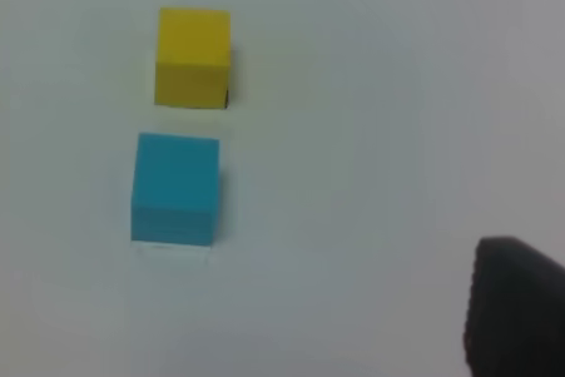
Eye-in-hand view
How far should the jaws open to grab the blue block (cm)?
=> approximately 4.2cm
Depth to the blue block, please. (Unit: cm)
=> approximately 36.8cm
